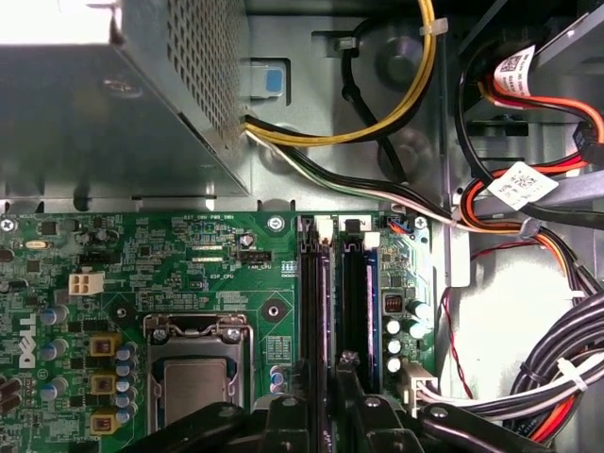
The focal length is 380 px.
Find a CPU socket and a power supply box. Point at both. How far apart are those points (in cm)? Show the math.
CPU socket: at (193, 377), depth ≈ 17.9 cm
Power supply box: at (114, 105), depth ≈ 6.7 cm
Offset in the image plane ≈ 9.5 cm
Depth offset = 17.9 − 6.7 = 11.2 cm
Distance = √(offset in the image plane² + depth offset²) = √(9.5² + 11.2²) = 14.7 cm
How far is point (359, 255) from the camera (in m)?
0.175
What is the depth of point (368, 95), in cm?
20.2
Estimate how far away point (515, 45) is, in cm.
13.3
